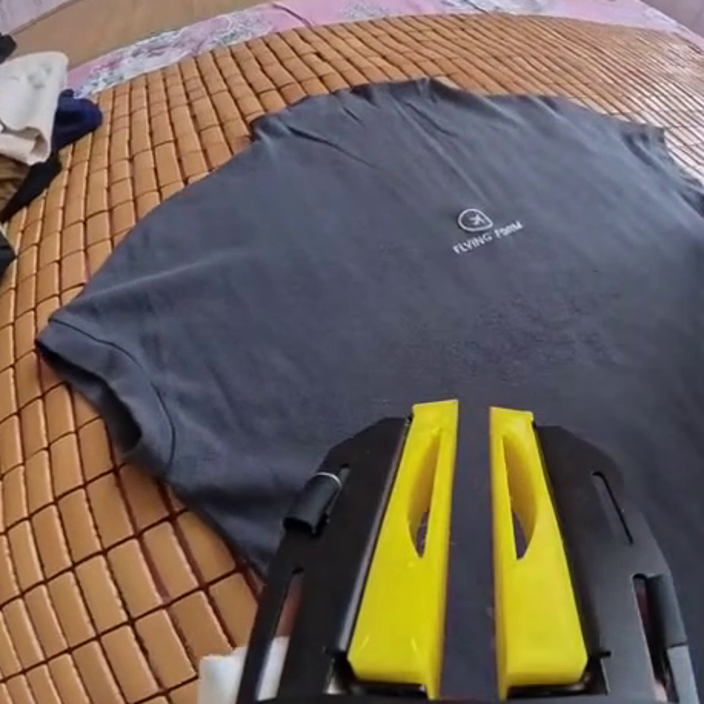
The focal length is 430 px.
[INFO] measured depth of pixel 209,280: 28.2 centimetres
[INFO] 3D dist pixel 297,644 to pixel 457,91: 45.5 centimetres
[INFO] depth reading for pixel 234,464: 21.7 centimetres
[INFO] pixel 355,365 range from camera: 24.3 centimetres
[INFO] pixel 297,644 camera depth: 6.2 centimetres
